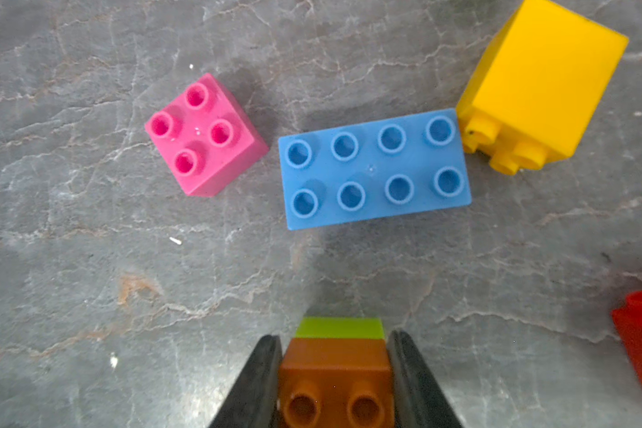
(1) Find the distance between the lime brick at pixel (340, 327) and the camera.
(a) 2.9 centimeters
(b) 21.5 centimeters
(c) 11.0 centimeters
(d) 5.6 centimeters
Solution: (c)
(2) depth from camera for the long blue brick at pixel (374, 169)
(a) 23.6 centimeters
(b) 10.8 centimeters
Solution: (b)
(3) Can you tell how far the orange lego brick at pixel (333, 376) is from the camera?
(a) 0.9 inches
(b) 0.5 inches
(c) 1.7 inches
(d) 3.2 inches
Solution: (d)
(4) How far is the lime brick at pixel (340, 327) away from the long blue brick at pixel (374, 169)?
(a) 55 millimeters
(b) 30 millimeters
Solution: (a)
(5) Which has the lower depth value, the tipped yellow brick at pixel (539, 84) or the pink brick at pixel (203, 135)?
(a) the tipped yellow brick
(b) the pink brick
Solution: (a)
